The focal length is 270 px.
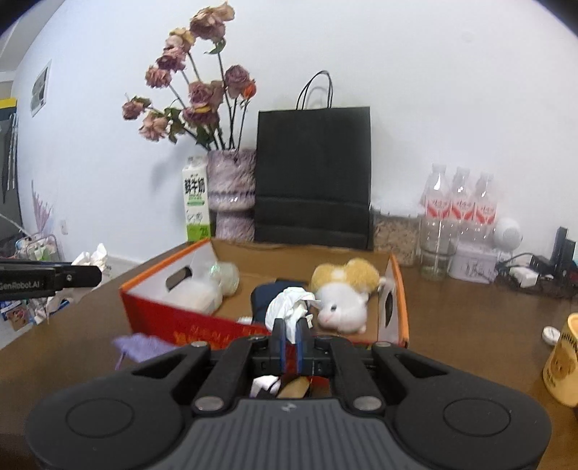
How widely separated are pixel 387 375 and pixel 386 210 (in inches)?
19.09

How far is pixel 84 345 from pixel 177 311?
0.184 metres

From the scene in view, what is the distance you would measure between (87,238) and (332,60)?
1.353 metres

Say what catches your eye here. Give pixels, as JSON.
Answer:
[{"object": "orange cardboard box", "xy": [395, 285]}]

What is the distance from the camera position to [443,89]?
46.1 centimetres

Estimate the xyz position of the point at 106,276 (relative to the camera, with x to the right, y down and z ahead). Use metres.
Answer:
(-0.917, 0.078, 1.116)

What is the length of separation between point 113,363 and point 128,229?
869 mm

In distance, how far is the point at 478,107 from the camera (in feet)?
1.453

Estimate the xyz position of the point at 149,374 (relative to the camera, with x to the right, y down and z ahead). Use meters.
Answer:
(-0.042, 0.034, 0.068)

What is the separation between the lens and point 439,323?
343 mm

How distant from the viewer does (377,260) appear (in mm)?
412

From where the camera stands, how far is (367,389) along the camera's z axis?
6.2cm

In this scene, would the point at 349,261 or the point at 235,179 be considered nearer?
the point at 349,261

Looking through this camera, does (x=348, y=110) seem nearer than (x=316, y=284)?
No

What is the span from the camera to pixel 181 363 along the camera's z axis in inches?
2.90

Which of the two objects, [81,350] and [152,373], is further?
[81,350]

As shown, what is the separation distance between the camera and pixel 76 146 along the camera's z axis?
0.940 metres

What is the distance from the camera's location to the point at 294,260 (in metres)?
0.457
